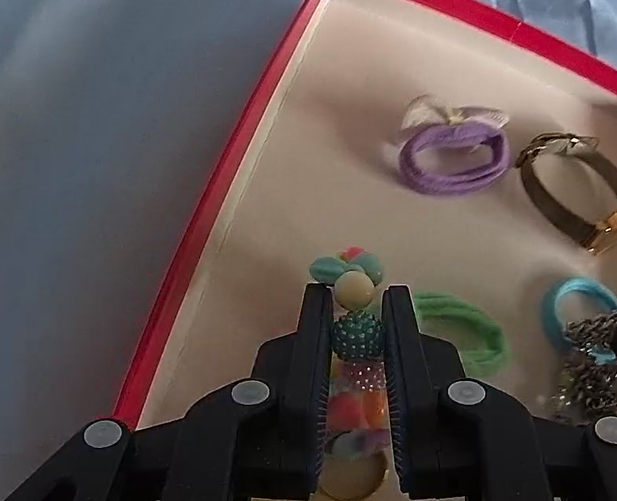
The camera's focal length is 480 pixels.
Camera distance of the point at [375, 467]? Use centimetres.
13.4

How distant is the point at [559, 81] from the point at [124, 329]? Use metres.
0.236

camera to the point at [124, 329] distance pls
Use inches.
6.0

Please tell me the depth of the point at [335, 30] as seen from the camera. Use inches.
8.2

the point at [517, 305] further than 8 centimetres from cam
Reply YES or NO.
YES

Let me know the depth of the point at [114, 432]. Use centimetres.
7.2

